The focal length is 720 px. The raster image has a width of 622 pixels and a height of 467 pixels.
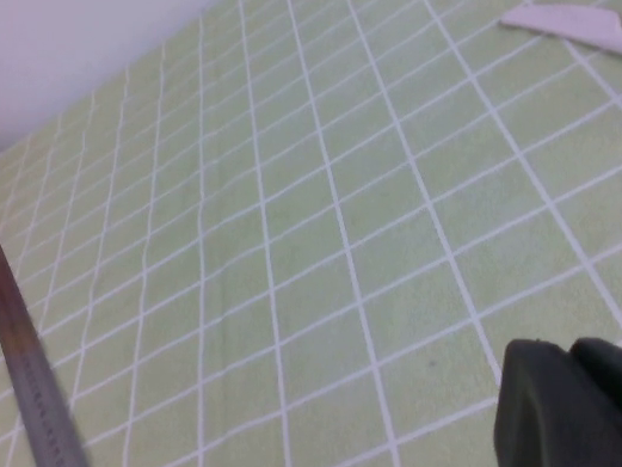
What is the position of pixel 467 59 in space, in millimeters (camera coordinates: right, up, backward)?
(91, 102, -430)

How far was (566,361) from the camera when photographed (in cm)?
10.6

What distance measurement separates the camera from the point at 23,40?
698 mm

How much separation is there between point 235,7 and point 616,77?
43.7cm

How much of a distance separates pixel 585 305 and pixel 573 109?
0.376 ft

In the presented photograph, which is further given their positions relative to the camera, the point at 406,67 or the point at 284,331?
the point at 406,67

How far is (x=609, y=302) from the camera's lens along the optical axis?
0.275 metres

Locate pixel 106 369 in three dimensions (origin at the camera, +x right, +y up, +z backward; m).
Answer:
(-0.121, -0.081, -0.427)

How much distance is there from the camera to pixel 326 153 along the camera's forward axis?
1.471ft

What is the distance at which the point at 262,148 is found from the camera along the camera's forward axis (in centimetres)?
49.6

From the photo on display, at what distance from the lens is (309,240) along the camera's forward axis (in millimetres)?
400

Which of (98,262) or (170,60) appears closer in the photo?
(98,262)

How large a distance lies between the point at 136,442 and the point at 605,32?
31.4cm

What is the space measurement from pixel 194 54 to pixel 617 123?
1.460 ft

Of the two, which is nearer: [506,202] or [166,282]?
[506,202]

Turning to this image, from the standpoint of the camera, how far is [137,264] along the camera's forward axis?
48.6 cm

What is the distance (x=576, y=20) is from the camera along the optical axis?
390mm

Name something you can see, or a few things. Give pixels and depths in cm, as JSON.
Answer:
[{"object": "metal ruler", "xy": [34, 387], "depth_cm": 45.8}]
